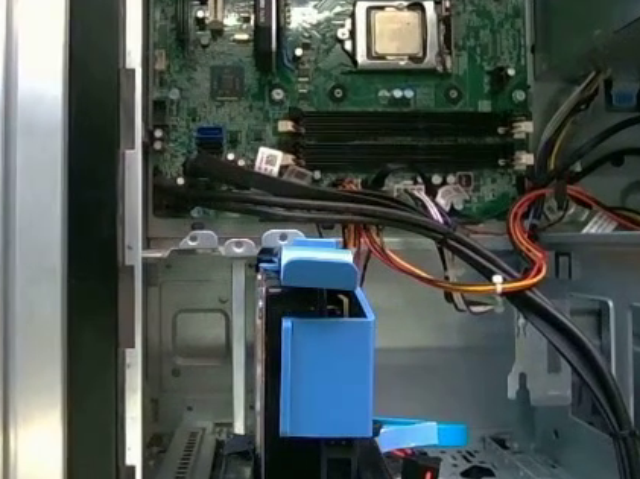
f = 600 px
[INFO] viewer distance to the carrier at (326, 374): 12.6 cm
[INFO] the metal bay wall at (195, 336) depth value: 38.8 cm
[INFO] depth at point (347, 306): 13.9 cm
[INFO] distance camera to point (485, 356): 41.3 cm
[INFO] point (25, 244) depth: 37.8 cm
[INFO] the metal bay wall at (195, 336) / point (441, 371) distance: 16.5 cm
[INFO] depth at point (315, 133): 37.9 cm
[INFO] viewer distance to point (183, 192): 34.0 cm
